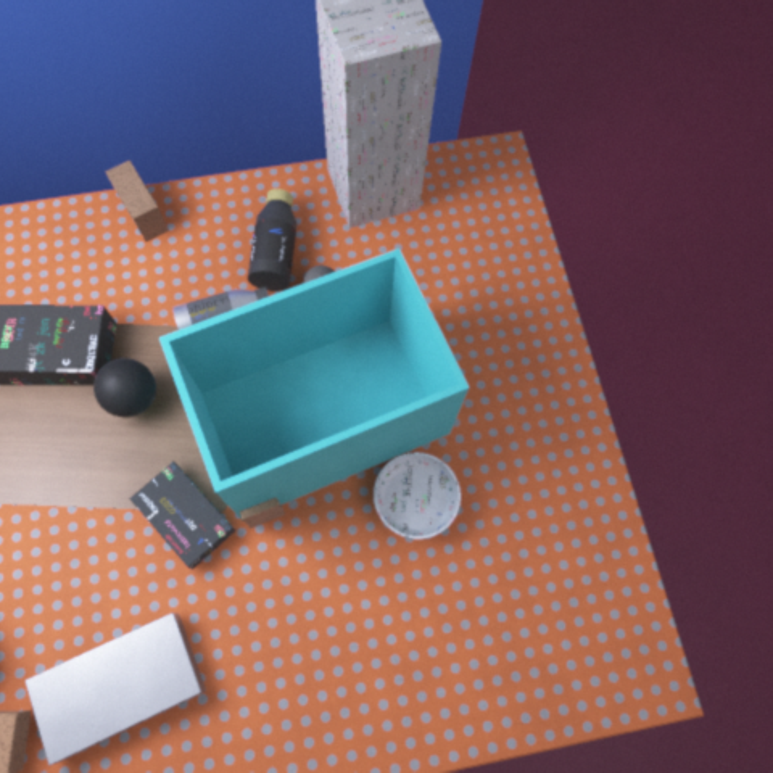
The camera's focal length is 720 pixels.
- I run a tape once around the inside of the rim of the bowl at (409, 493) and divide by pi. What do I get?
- 3 inches.
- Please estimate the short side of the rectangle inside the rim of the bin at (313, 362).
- 5 inches.
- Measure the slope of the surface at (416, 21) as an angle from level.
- 0°.
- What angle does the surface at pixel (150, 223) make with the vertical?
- 0°.
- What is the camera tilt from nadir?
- 20°.
